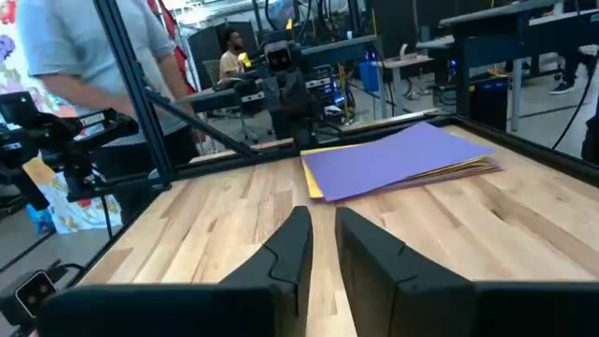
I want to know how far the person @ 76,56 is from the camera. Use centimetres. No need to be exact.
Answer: 80 centimetres
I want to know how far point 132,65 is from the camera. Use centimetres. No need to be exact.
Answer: 64 centimetres
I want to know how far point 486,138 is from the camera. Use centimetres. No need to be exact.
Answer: 60 centimetres
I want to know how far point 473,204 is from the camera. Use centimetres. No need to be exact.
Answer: 40 centimetres
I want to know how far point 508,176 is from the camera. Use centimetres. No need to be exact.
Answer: 44 centimetres
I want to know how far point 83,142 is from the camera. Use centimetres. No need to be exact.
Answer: 70 centimetres
